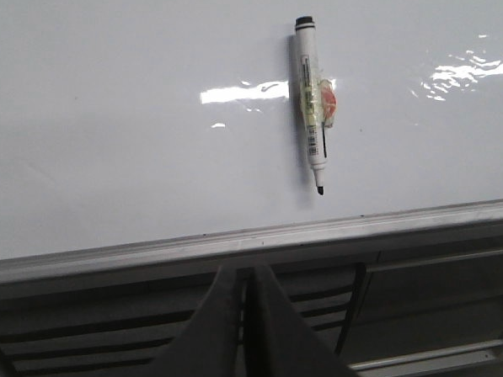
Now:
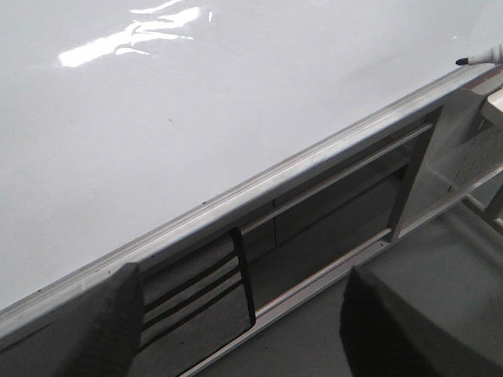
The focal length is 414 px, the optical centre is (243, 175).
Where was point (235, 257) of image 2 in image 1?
[349, 293]
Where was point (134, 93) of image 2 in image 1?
[342, 97]
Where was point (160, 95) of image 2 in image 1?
[362, 105]
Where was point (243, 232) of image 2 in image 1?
[368, 270]
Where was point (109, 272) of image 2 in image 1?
[263, 243]
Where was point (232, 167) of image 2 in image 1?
[398, 193]
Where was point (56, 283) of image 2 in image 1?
[219, 234]
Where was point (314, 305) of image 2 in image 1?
out of view
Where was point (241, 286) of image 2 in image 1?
[339, 328]
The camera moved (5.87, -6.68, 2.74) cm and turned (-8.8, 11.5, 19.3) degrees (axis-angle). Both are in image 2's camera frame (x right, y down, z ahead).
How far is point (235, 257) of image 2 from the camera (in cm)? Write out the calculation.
Match in image 1: (349, 293)
Lens distortion: small
Corrected for the turn = (349, 293) rotated by (8.8, -11.5, -19.3) degrees = (284, 199)
Shift in y = 199 - 257 = -58 px
Pixels from centre = 199 - 175 = 24 px
Depth = (focal length * move down - pixels from centre * move ahead) / shift = (414 * (-6.68) - 24 * 2.74) / (-58) = (-2765.52 - 65.76) / (-58) = -2831.28 / (-58) = 48.8 cm
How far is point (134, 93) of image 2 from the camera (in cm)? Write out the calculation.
Match in image 1: (342, 97)
Lens distortion: small
Corrected for the turn = (342, 97) rotated by (8.8, -11.5, -19.3) degrees = (218, 16)
Shift in x = 218 - 134 = 84 px
Pixels from centre = 218 - 243 = -25 px
Depth = (focal length * move right - pixels from centre * move ahead) / shift = (414 * 5.87 - (-25) * 2.74) / 84 = (2430.18 - (-68.5)) / 84 = 2498.68 / 84 = 29.7 cm
